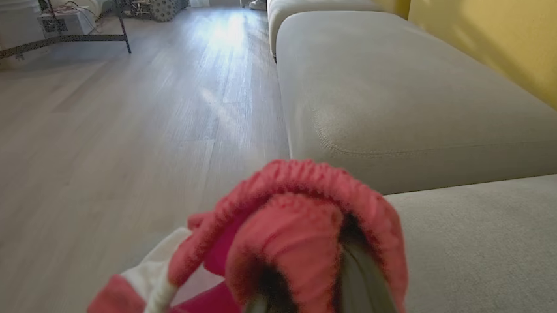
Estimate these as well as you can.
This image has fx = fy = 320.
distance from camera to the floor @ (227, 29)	248 cm
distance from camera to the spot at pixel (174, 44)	221 cm
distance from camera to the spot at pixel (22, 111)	150 cm
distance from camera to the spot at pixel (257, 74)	172 cm
